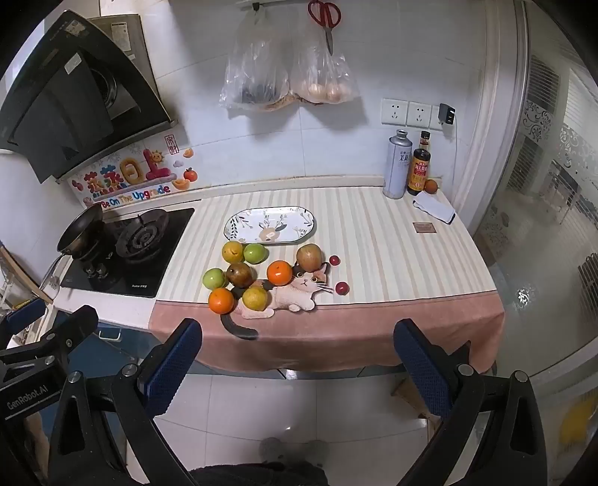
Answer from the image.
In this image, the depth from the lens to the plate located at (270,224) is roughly 0.722 m.
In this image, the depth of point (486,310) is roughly 0.449 m.
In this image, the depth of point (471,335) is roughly 0.506 m.
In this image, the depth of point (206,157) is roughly 0.750 m.
